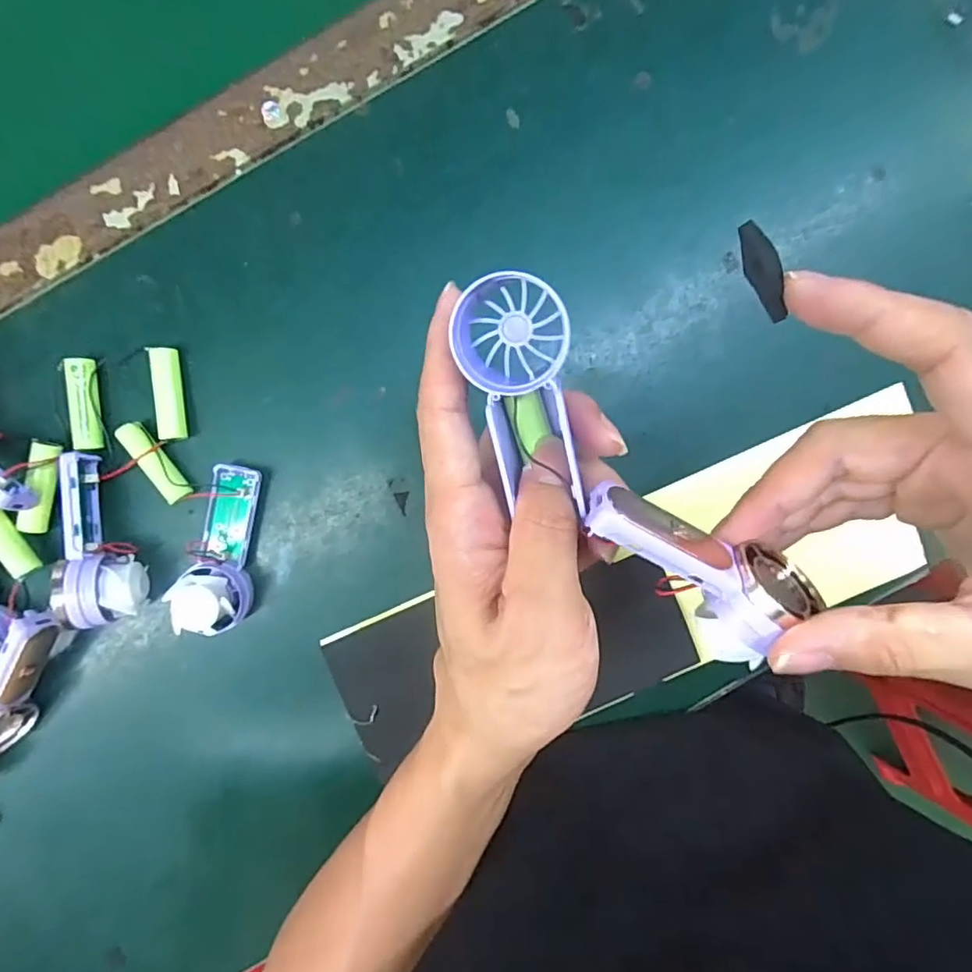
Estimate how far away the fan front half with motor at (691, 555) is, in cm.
19.5
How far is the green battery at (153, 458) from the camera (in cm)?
31.8
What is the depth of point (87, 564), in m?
0.29
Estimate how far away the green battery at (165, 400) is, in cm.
31.7
